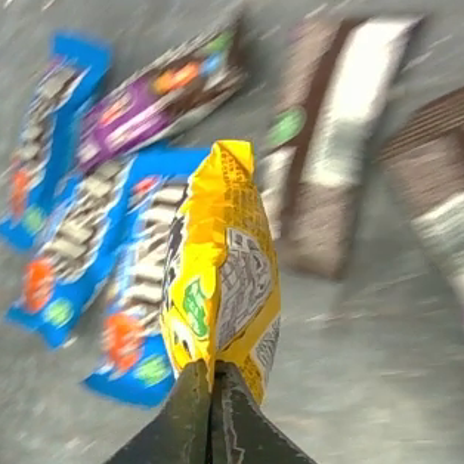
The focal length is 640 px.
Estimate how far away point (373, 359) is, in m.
0.28
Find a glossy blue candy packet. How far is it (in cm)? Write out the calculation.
Position in the image: (76, 256)
Edge pixels: (39, 333), (120, 160)
Size in the image = sqrt((120 - 39)^2 + (333 - 160)^2) = 191 px
True size ≈ 10.7 cm
Distance = focal length * true size / size in the image = 640 * 10.7 / 191 = 35.9 cm
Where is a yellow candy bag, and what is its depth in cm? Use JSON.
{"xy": [223, 297], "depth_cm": 14.2}
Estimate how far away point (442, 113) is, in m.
0.26
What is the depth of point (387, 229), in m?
0.28
